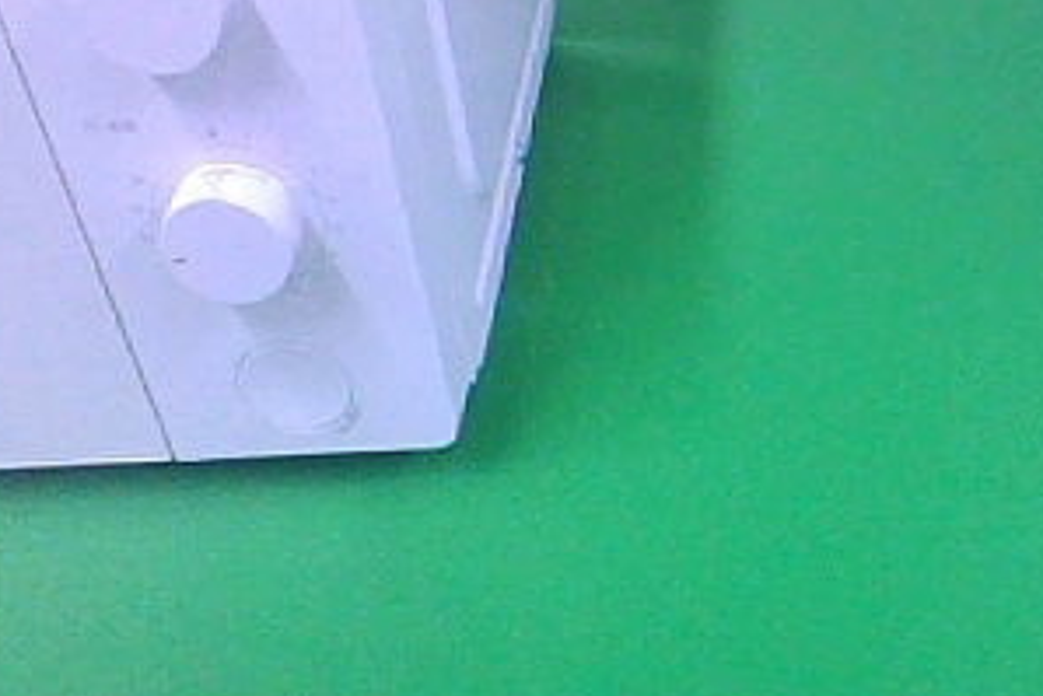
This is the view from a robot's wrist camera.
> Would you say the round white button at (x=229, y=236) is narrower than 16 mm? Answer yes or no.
no
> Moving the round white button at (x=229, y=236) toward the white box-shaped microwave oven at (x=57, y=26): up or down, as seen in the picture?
up
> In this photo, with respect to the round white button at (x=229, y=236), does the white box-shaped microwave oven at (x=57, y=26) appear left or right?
left
